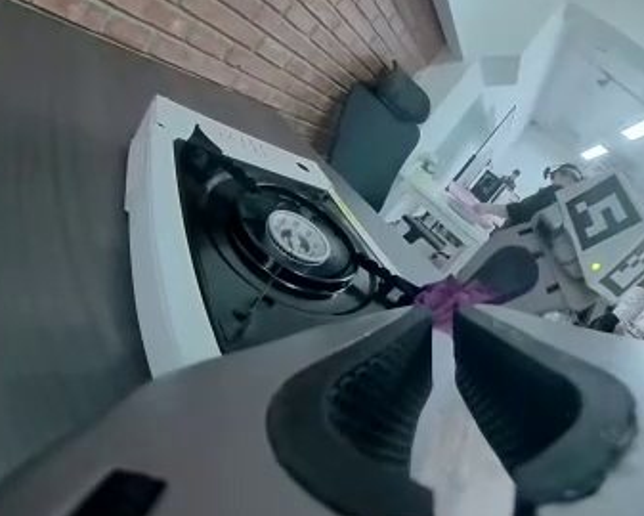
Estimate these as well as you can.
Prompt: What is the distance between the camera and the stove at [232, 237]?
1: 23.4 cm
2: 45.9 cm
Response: 1: 23.4 cm

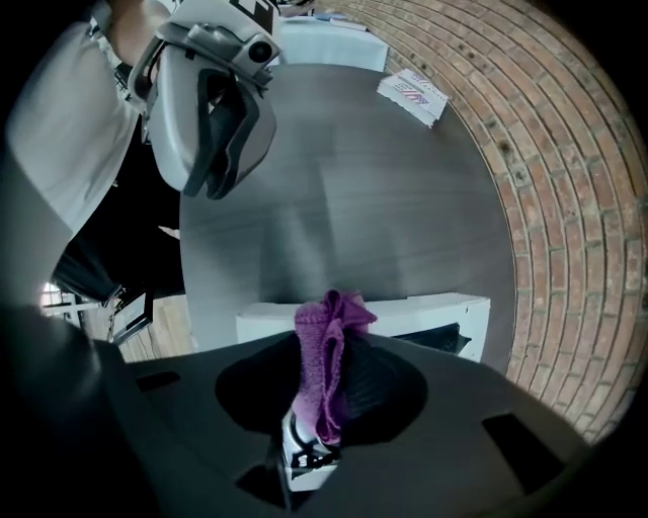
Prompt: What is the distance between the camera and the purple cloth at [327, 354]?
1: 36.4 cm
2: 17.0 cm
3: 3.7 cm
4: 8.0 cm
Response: 4: 8.0 cm

